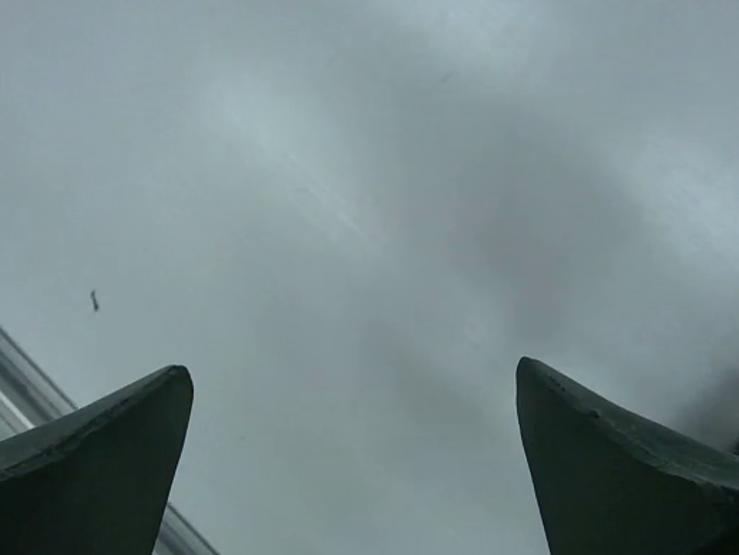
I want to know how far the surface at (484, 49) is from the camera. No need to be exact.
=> About 22 cm.
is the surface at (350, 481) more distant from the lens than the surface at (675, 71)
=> Yes.
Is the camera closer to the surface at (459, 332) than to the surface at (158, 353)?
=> Yes.
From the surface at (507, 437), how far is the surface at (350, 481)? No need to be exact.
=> 9 cm or so.
